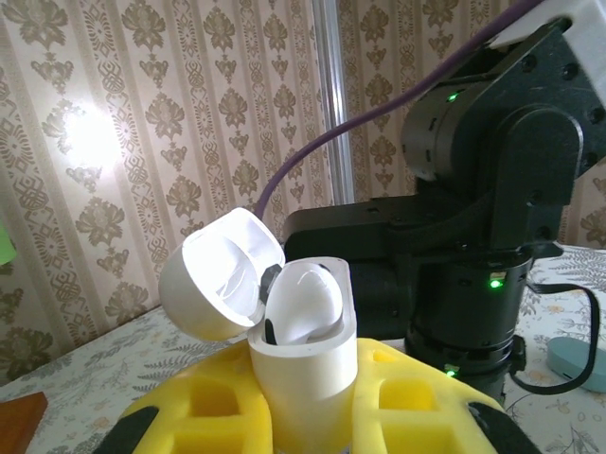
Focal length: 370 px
The camera sees the spot at (343, 356) at a depth of 6.5 centimetres.
Between the spot at (538, 297) and the spot at (326, 375), the more distant from the lens is the spot at (538, 297).
Along the camera's viewing axis, the spot at (51, 324) is 50.3 centimetres out.
The camera's distance to the spot at (469, 323) comes out to 18.3 centimetres.
The spot at (538, 297) lies at a distance from the spot at (326, 375) of about 52.9 centimetres.
